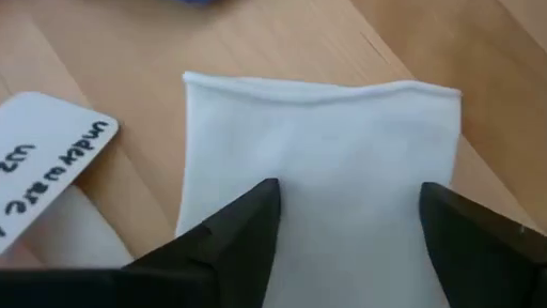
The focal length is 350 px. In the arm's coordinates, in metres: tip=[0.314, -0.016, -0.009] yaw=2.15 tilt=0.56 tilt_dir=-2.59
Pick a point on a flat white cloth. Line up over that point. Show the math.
Flat white cloth: pixel (322, 149)
Spot straight below the gripper: (351, 196)
Offset right in the picture ≈ -0.010 m
Offset up in the picture ≈ 0.016 m
Picture right, in the arm's axes = (cos(yaw), sin(yaw)) = (cos(2.15), sin(2.15)) = (-0.547, 0.837)
Picture up, in the arm's axes = (-sin(yaw), cos(yaw)) = (-0.837, -0.547)
Move = offset right · picture right + offset up · picture up = -0.010 · (-0.547, 0.837) + 0.016 · (-0.837, -0.547) = (-0.008, -0.017) m
New position = tip + move = (0.314, -0.016) + (-0.008, -0.017) = (0.306, -0.033) m
Length of the move = √((-0.008)² + (-0.017)²) = 0.019 m
Already lined up (within 0.02 m)? 0.019 < 0.02, so yes
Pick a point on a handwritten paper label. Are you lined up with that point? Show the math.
Handwritten paper label: pixel (44, 169)
Spot straight below the gripper: (351, 196)
Offset right in the picture ≈ -0.092 m
Offset up in the picture ≈ 0.008 m
Picture right, in the arm's axes = (cos(yaw), sin(yaw)) = (cos(2.15), sin(2.15)) = (-0.547, 0.837)
Picture up, in the arm's axes = (-sin(yaw), cos(yaw)) = (-0.837, -0.547)
Move = offset right · picture right + offset up · picture up = -0.092 · (-0.547, 0.837) + 0.008 · (-0.837, -0.547) = (0.044, -0.081) m
New position = tip + move = (0.314, -0.016) + (0.044, -0.081) = (0.358, -0.097) m
Length of the move = √(0.044² + (-0.081)²) = 0.092 m
Lined up (within 0.02 m)? 0.092 ≥ 0.02, so no
